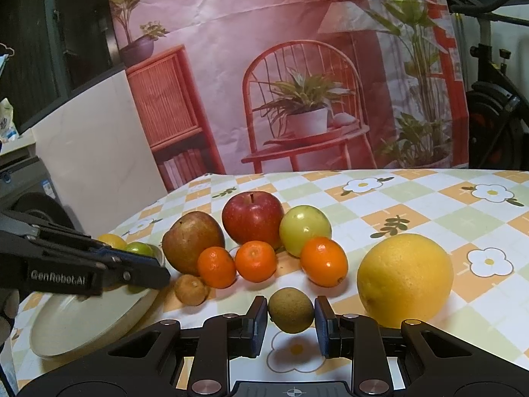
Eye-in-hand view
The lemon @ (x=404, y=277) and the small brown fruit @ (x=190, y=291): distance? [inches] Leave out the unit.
7.3
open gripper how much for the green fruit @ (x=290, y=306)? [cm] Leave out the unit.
2.6
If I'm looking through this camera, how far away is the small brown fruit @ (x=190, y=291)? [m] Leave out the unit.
0.247
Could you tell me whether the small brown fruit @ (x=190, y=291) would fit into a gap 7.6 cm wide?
yes
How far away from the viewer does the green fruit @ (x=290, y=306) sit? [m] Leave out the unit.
0.147
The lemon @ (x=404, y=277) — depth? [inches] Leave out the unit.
5.8
